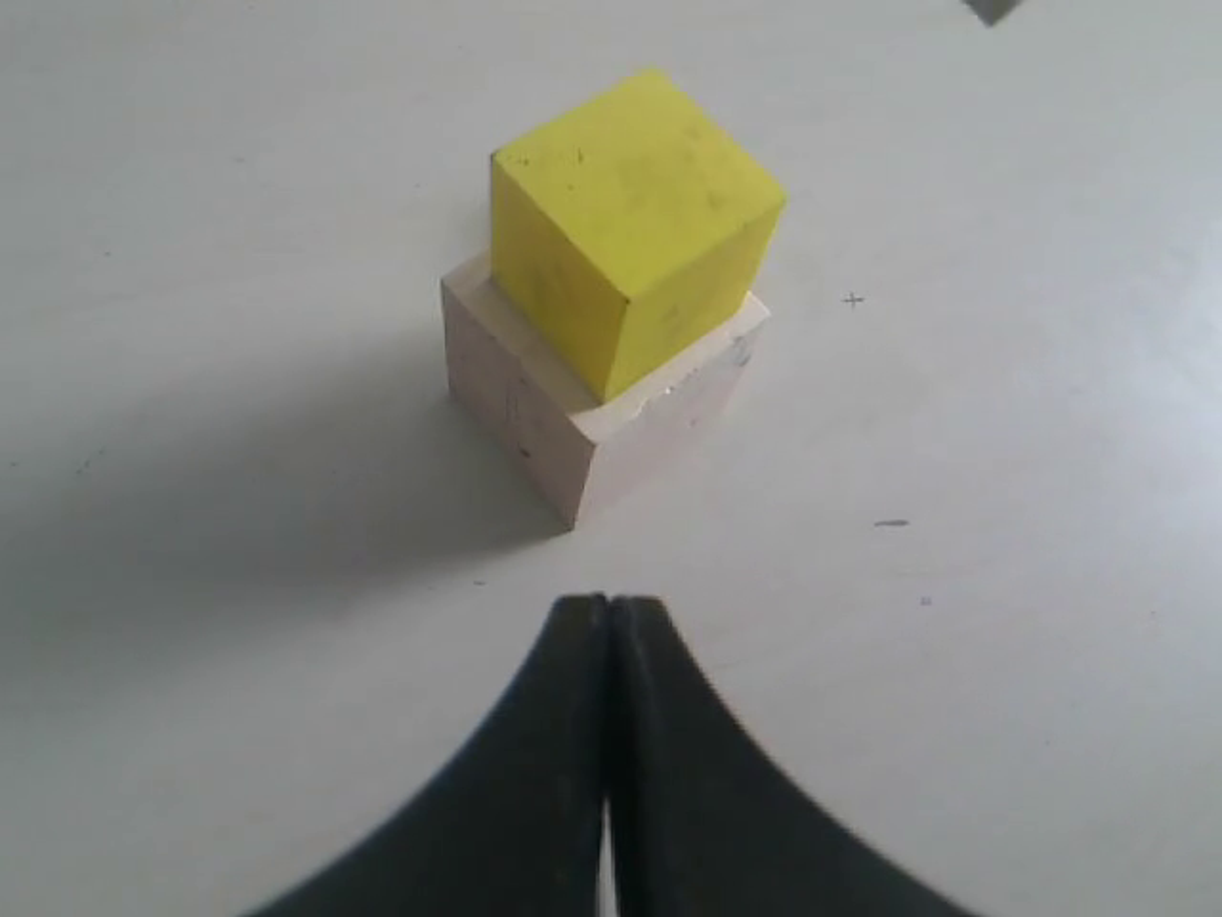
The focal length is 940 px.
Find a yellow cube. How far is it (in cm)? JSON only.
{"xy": [634, 218], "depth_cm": 24.9}
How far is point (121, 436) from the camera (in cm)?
35.1
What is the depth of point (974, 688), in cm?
34.6
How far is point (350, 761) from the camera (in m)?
0.310
